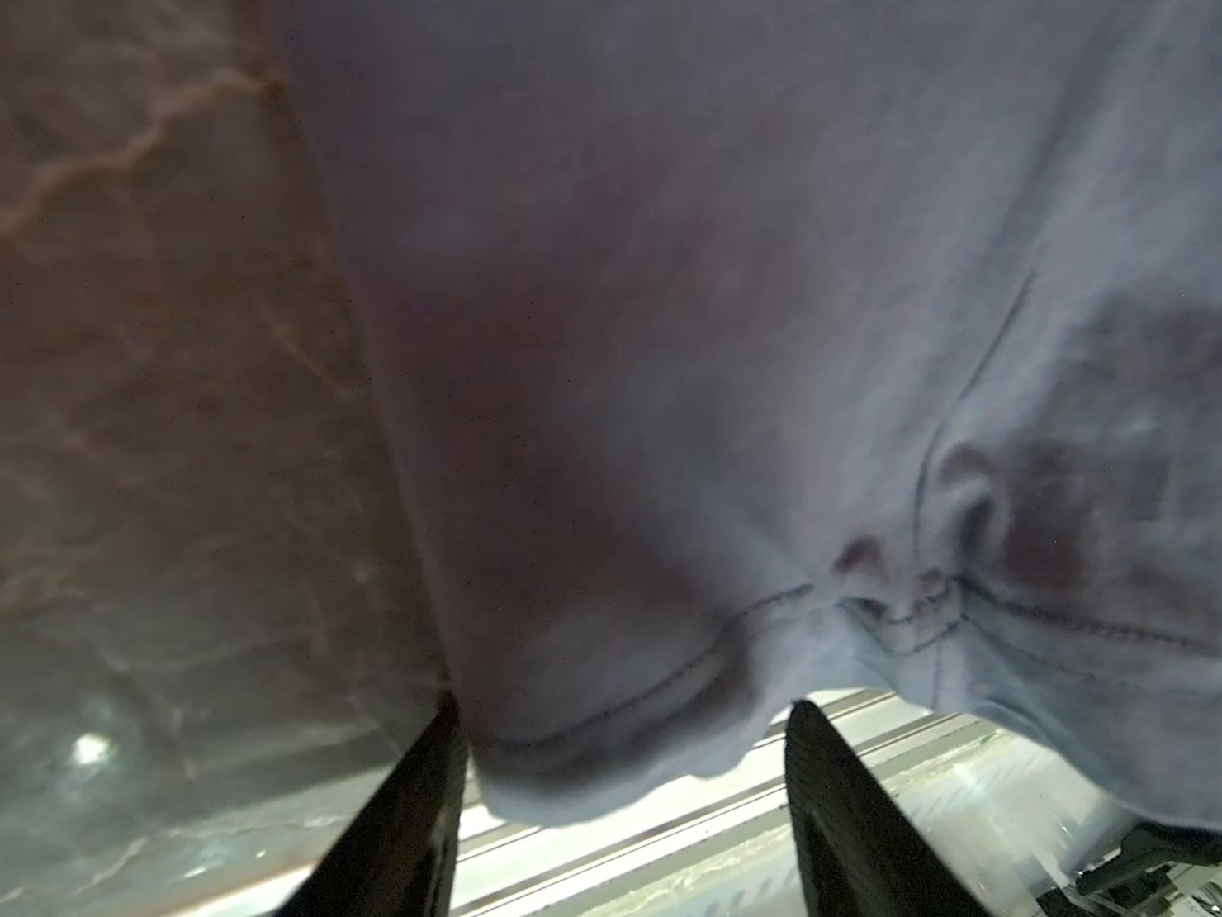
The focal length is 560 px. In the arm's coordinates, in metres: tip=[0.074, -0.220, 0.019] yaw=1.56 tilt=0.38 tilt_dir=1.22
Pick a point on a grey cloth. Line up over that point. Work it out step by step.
Grey cloth: at (888, 261)
Going straight down, the gripper lands at: (628, 729)
Error right in the image ≈ 0.033 m
Error up in the image ≈ 0.073 m
Image right, in the arm's axes = (cos(yaw), sin(yaw)) = (cos(1.56), sin(1.56)) = (0.011, 1.000)
Image up, in the arm's axes = (-sin(yaw), cos(yaw)) = (-1.000, 0.011)
Move = error right · image right + error up · image up = 0.033 · (0.011, 1.000) + 0.073 · (-1.000, 0.011) = (-0.073, 0.034) m
New position = tip + move = (0.074, -0.220) + (-0.073, 0.034) = (0.001, -0.186) m
Length of the move = √((-0.073)² + 0.034²) = 0.081 m
Lined up before the move (within 0.02 m)? 0.081 ≥ 0.02, so no
